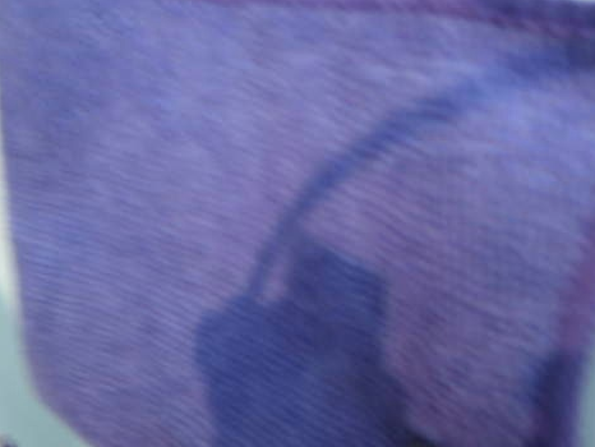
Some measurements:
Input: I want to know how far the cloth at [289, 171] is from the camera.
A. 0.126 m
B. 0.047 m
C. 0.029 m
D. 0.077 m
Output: A
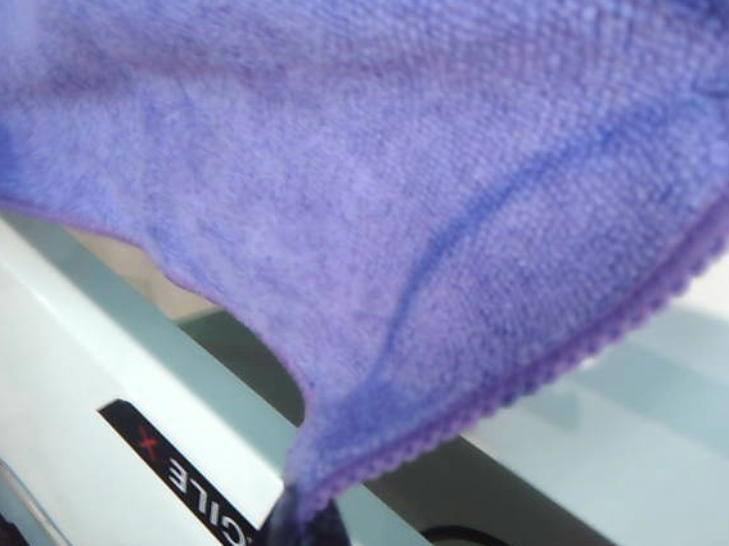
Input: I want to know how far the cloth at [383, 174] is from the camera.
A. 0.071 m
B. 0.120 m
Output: B
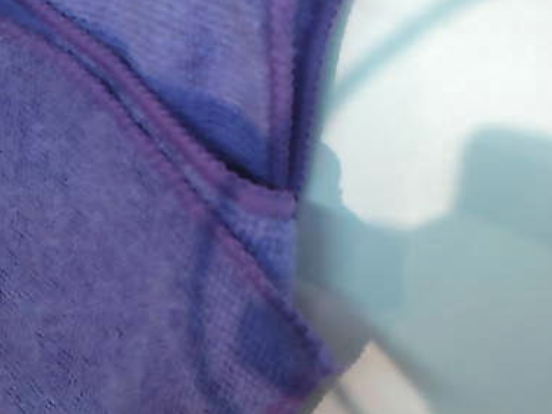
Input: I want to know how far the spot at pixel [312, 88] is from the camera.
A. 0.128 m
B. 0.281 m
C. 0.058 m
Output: A
